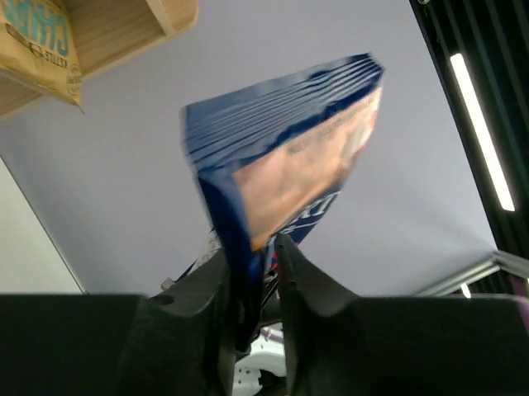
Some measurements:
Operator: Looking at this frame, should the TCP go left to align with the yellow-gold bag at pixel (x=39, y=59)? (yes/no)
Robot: Yes.
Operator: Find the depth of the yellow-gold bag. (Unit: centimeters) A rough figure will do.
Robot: 41
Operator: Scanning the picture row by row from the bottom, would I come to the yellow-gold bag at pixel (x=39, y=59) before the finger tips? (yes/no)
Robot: No.
